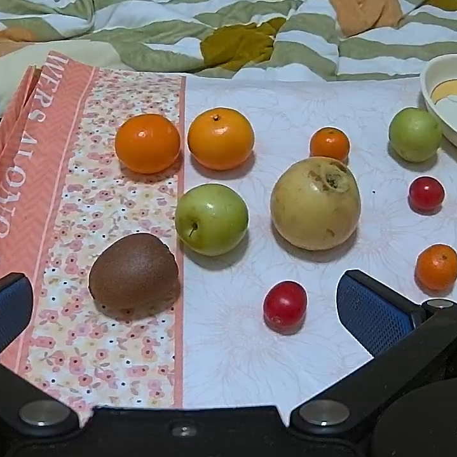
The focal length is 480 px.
Turned upside down by a half turn, would the image show the fuzzy brown kiwi in its left half?
no
Which side of the image centre is crowded by the fuzzy brown kiwi, right or left?
left
